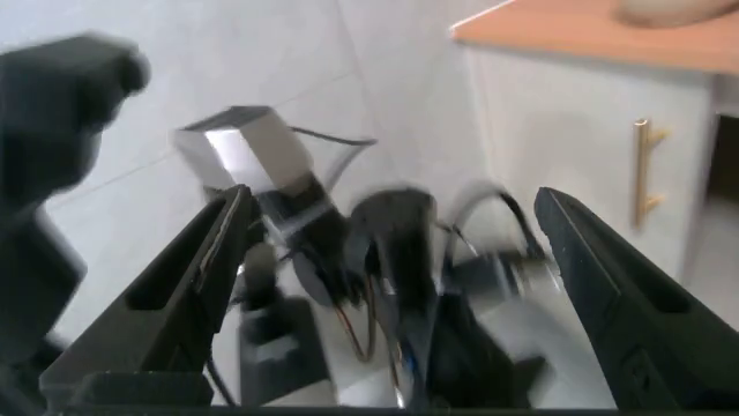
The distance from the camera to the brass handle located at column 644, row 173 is 16.4 inches.
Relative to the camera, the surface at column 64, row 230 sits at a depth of 25.8 inches.
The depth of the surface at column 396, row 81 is 26.8 inches.
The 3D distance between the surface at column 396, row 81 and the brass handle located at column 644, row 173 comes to 16.4 inches.
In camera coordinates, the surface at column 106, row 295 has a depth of 28.6 inches.
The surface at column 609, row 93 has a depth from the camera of 16.5 inches.
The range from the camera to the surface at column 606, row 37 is 14.8 inches.
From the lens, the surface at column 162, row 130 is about 24.6 inches away.
